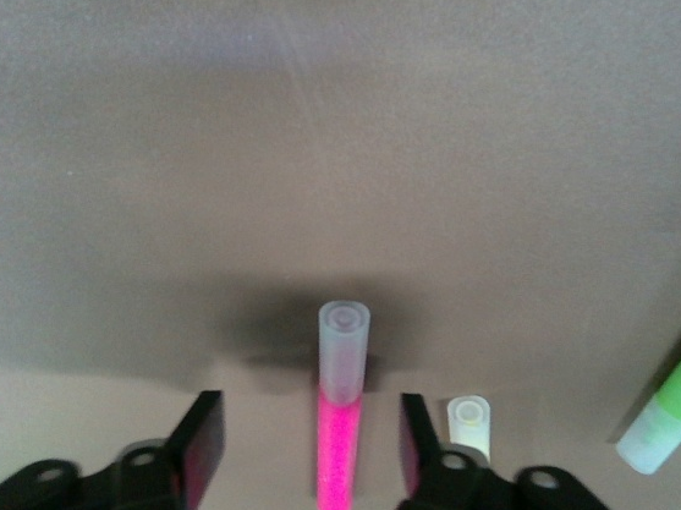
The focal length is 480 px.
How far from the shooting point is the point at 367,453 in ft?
0.671

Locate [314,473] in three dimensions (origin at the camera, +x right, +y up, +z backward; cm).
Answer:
(-1.2, -10.0, -21.5)

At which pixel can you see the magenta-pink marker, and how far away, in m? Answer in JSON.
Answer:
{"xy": [339, 447], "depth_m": 0.178}

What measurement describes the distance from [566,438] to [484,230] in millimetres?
121

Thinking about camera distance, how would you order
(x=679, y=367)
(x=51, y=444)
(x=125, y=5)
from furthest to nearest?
1. (x=51, y=444)
2. (x=679, y=367)
3. (x=125, y=5)

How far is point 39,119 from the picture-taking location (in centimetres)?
11.2

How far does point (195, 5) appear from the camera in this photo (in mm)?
97

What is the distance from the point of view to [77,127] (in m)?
0.113

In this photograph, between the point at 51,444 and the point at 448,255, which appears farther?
the point at 51,444

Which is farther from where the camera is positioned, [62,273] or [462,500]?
[62,273]

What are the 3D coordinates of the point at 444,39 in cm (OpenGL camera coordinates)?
(2.3, 4.7, -10.2)

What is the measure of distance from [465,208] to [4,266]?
13.5 centimetres

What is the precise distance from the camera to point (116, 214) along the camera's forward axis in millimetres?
128

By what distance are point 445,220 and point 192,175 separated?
0.225 feet

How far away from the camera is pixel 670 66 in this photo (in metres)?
0.106

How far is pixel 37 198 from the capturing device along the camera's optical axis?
4.92 inches

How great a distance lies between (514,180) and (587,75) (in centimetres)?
2.9

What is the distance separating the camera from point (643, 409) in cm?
18.6
